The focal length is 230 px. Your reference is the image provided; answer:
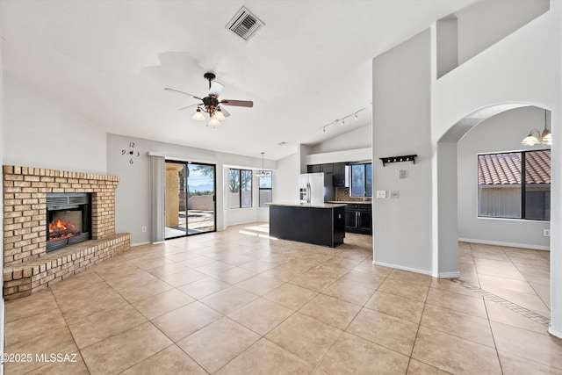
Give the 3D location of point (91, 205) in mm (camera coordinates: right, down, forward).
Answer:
(-3794, 370, 4527)

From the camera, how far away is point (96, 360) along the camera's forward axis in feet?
5.68

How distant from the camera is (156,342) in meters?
1.92

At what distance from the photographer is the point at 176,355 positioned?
1782 millimetres

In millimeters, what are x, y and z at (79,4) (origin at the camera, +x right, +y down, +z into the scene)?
(-1931, -1750, 2164)

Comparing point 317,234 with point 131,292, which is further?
point 317,234

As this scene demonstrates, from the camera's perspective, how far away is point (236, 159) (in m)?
8.00

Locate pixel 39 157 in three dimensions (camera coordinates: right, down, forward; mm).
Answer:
(-3652, -452, 3422)

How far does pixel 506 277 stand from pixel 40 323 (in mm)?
5754

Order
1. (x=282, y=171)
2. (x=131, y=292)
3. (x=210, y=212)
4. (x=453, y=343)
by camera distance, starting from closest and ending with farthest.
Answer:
1. (x=453, y=343)
2. (x=131, y=292)
3. (x=210, y=212)
4. (x=282, y=171)

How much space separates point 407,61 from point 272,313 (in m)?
4.12

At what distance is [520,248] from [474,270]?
7.83 ft

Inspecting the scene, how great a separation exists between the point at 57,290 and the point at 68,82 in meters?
2.85

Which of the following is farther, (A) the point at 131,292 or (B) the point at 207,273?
(B) the point at 207,273

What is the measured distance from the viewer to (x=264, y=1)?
2443 millimetres

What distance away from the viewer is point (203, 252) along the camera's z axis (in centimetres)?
479

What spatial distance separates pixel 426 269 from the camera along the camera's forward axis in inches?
134

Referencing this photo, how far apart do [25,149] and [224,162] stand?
4734 millimetres

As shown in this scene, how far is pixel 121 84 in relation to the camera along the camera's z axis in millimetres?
3416

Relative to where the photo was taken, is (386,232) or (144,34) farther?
(386,232)

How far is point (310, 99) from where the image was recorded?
4801 mm

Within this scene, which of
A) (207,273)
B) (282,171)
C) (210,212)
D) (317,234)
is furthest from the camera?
(282,171)

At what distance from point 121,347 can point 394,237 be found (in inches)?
146
